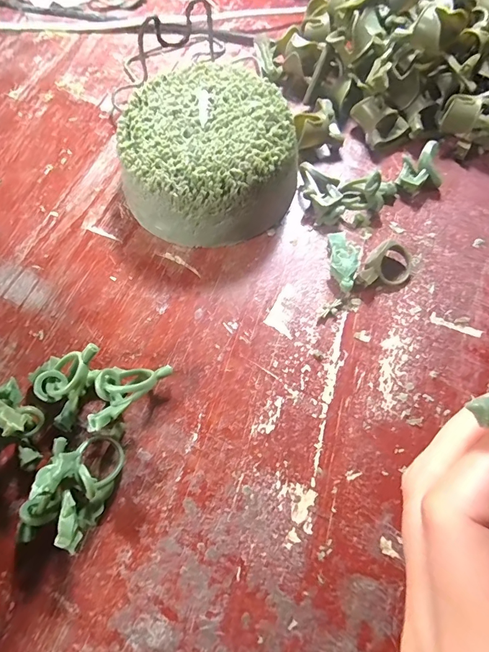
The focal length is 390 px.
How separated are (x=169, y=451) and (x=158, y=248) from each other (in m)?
0.12

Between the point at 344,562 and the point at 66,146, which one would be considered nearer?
the point at 344,562

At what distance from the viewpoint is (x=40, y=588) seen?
6.90 inches

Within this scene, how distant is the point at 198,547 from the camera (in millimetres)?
181

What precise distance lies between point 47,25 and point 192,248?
9.61 inches

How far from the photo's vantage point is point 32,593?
0.17 metres

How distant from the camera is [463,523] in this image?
0.310 feet

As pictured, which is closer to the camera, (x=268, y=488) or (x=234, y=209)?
(x=268, y=488)

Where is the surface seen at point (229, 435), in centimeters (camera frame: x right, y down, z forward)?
(-0.8, 5.7, 20.0)

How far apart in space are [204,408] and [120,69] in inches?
10.59

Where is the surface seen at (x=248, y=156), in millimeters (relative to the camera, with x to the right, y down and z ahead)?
(2, -91, 208)

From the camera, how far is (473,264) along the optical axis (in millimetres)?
236

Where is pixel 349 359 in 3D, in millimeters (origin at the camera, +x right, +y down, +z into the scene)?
(58, 19, 214)

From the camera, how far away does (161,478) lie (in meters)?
0.19

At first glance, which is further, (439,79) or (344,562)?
(439,79)

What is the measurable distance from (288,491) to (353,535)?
0.117 feet

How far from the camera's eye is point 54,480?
0.17 meters

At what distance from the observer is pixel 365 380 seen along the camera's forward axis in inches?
8.26

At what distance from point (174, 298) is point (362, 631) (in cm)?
18.6

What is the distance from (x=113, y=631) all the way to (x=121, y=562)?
0.086 feet

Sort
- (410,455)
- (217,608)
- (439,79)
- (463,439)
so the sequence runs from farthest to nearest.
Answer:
(439,79) > (410,455) > (217,608) > (463,439)

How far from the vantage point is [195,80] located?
0.748 feet

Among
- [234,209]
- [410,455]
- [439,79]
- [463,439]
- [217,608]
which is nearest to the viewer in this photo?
[463,439]
